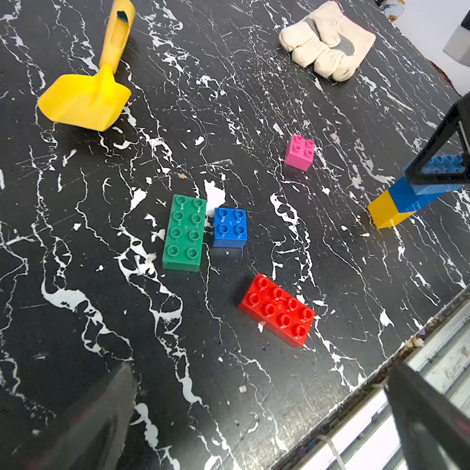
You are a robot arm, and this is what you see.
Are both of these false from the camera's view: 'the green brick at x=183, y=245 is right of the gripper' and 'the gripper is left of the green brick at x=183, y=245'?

Yes.

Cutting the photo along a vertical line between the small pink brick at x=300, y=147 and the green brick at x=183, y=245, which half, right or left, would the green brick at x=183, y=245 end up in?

Left.

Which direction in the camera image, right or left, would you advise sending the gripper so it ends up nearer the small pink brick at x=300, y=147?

Right.

